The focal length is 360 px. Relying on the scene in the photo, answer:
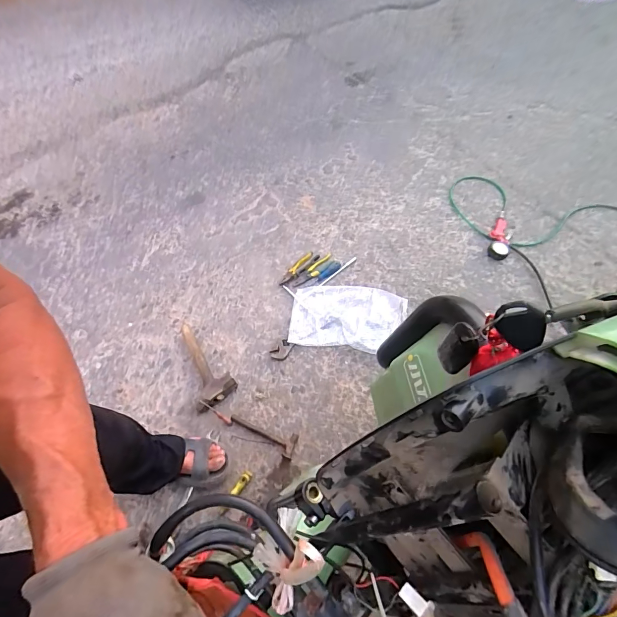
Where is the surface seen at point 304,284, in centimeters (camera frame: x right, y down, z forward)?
(-1.6, -9.0, 136.7)

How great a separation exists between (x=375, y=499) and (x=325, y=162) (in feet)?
5.78

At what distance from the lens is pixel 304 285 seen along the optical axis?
1367 millimetres

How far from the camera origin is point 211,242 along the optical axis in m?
1.53

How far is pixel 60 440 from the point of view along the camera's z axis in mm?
266

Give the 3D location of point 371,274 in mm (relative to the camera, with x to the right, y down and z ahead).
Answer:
(242, -133, 1378)

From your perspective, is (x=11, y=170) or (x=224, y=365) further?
(x=11, y=170)

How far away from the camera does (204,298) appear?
1.34m

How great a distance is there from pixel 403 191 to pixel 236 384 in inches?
45.60

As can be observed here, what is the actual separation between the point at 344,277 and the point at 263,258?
0.34 m

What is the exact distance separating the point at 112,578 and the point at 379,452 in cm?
19.7

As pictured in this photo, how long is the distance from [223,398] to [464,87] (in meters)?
2.44

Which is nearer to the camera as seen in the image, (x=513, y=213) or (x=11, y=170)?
(x=513, y=213)

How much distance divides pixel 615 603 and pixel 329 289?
1171 mm

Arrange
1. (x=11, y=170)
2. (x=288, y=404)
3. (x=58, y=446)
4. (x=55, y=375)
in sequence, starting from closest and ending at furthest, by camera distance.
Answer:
(x=58, y=446), (x=55, y=375), (x=288, y=404), (x=11, y=170)

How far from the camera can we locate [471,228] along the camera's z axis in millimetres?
1506

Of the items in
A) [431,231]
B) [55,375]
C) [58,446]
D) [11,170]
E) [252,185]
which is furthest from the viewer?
[11,170]

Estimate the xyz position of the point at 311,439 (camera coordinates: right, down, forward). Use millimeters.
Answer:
(8, 382, 1040)

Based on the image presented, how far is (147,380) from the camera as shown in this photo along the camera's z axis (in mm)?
1193

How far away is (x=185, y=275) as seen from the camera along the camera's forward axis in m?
1.42

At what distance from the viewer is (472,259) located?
4.694 feet

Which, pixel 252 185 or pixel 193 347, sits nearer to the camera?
pixel 193 347

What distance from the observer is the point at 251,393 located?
114.6cm
